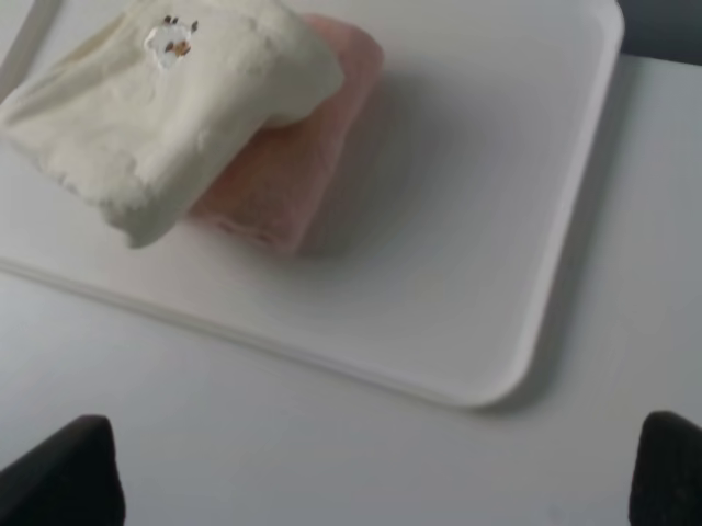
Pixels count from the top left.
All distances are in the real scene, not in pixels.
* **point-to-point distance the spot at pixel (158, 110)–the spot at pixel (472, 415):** 0.224 metres
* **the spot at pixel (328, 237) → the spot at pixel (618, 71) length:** 0.199 metres
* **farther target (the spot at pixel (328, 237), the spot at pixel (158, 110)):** the spot at pixel (328, 237)
